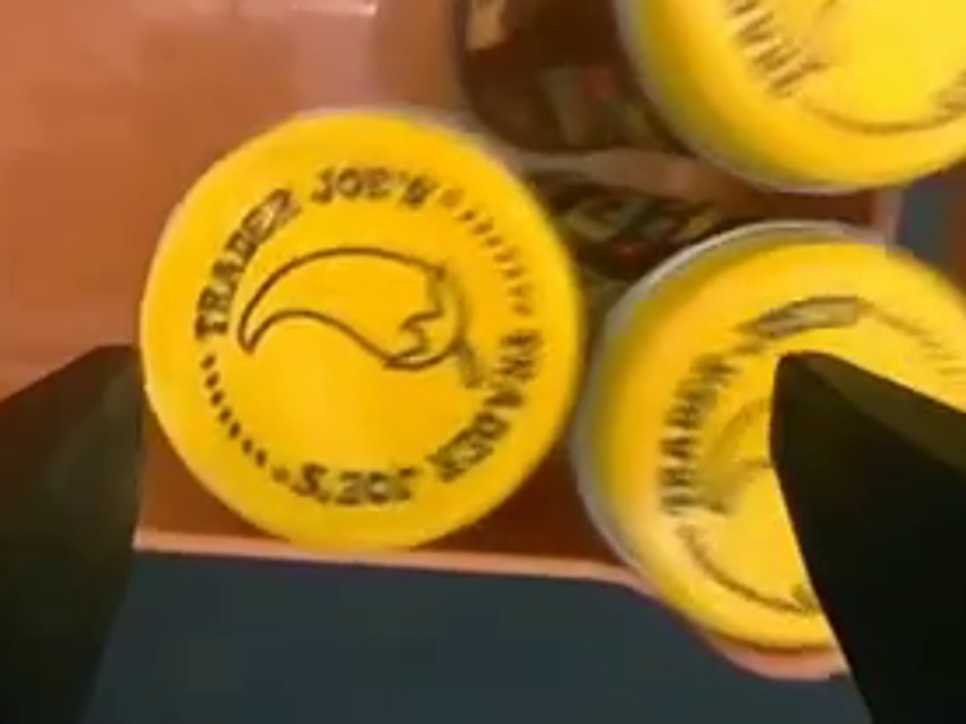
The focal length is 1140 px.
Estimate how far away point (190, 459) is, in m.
0.12
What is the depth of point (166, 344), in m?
0.12
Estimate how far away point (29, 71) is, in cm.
21.7
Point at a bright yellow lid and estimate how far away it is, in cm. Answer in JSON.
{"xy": [365, 327], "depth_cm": 12.4}
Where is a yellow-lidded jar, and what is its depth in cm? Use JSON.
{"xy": [785, 288], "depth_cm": 12.6}
